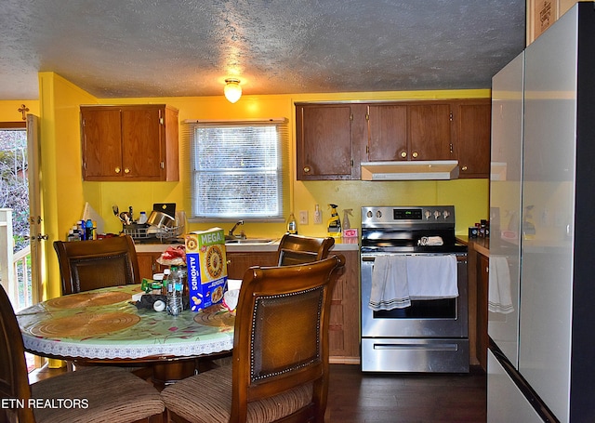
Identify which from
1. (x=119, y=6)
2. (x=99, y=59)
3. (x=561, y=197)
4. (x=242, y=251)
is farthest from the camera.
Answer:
(x=242, y=251)

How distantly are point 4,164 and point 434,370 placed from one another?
438cm

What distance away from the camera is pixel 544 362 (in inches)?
51.5

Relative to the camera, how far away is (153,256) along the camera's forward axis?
12.7 feet

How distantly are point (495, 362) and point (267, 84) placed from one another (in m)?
2.83

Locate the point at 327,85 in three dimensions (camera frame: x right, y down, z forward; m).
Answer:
(0.26, -1.06, 4.02)

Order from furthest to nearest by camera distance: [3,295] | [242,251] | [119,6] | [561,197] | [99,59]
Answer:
[242,251] → [99,59] → [119,6] → [3,295] → [561,197]

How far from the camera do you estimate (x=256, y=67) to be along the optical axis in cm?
340

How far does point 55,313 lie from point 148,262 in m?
1.85

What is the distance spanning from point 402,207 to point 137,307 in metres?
2.65

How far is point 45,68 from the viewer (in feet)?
11.2

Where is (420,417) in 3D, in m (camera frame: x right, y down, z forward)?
(0.74, 1.24, 2.84)

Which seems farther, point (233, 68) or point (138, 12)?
point (233, 68)

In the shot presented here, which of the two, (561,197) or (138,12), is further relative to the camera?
(138,12)

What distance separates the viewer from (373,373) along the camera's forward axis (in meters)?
3.57

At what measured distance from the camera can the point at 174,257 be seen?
7.24 feet

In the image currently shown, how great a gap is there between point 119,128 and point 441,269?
113 inches

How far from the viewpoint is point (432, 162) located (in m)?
3.83

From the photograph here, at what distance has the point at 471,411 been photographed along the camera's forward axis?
2.92 metres

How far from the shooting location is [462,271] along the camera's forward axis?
3535 mm

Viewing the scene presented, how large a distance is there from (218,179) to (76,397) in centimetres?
279

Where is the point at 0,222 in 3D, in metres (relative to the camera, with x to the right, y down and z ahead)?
(-2.83, 0.11, 4.51)

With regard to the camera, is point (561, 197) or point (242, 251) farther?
point (242, 251)
